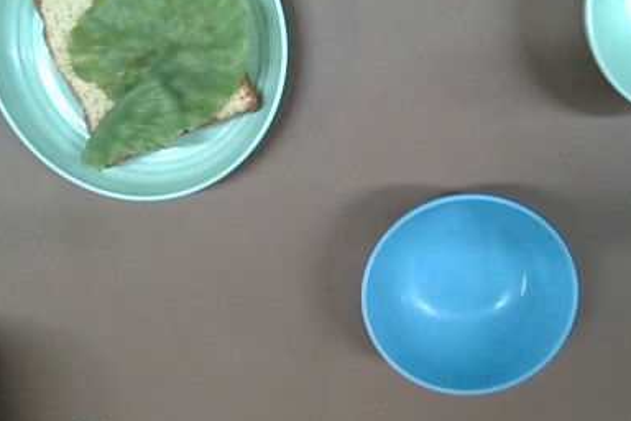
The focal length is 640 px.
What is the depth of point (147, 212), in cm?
45.7
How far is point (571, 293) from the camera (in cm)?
39.7
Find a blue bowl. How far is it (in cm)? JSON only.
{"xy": [469, 291], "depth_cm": 44.7}
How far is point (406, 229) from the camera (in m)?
0.413
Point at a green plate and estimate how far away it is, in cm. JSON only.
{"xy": [30, 92], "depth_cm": 42.2}
